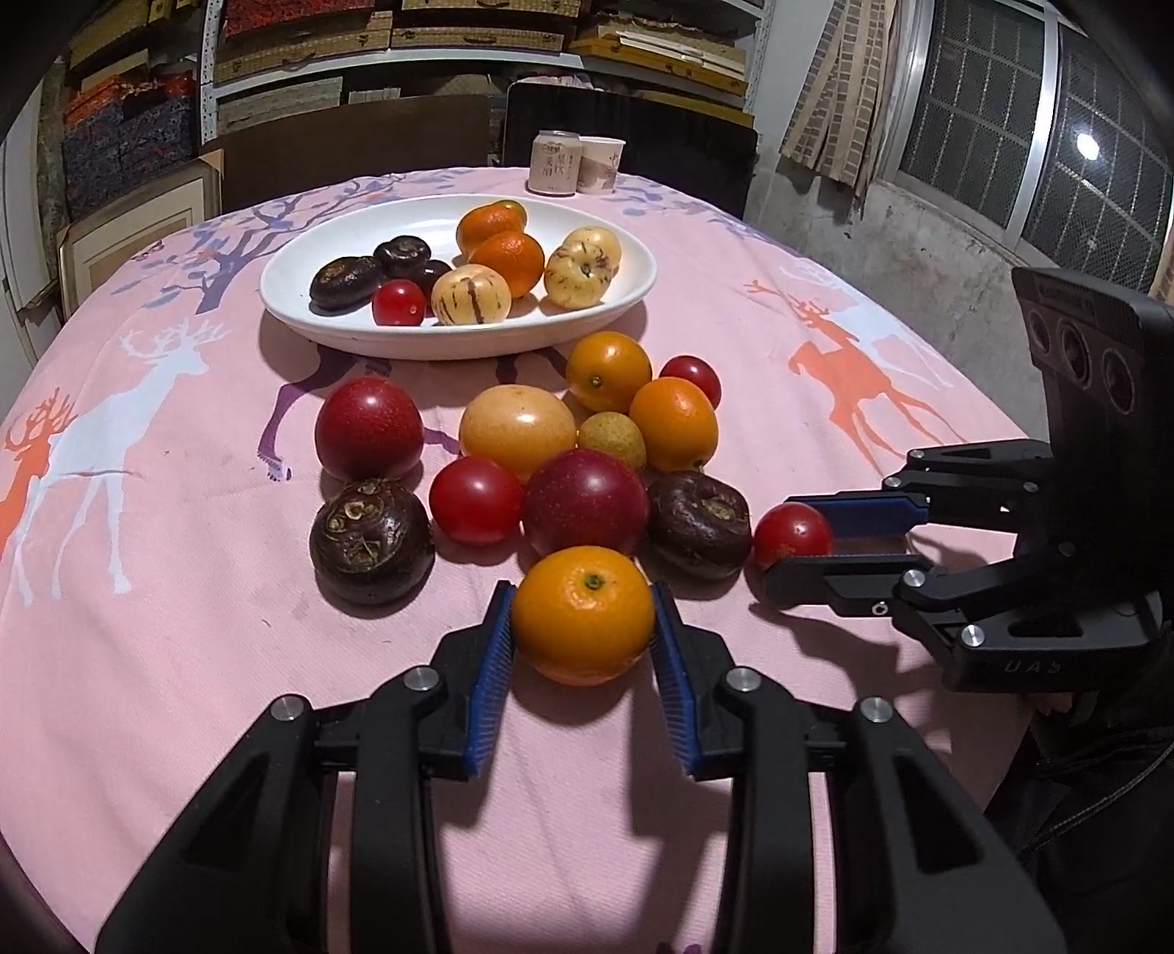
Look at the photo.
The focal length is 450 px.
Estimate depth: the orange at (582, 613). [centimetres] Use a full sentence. The distance between the lens and the orange at (582, 613) is 9.3 cm.
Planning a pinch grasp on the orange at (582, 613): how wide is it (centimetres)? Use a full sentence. The orange at (582, 613) is roughly 3.4 cm across.
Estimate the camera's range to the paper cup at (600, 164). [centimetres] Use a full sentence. From the lens, the paper cup at (600, 164) is about 49.9 cm away.
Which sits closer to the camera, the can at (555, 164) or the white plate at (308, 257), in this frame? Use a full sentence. The nearer to the camera, of the can at (555, 164) and the white plate at (308, 257), is the white plate.
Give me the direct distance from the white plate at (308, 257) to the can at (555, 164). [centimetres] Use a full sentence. The distance from the white plate at (308, 257) to the can at (555, 164) is 36.7 cm.
